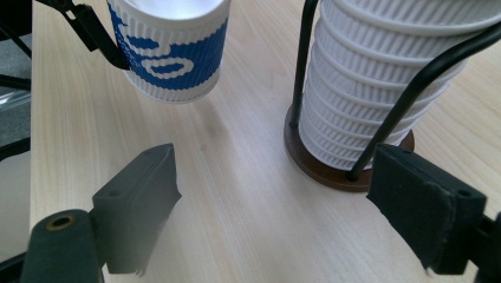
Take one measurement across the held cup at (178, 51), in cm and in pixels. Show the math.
True span: about 5.9 cm
Edge pixels: (121, 51), (222, 51)
Span in the image = 222 - 121 = 101 px
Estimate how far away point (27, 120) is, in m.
1.019
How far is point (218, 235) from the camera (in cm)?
19.1
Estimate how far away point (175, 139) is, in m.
0.237
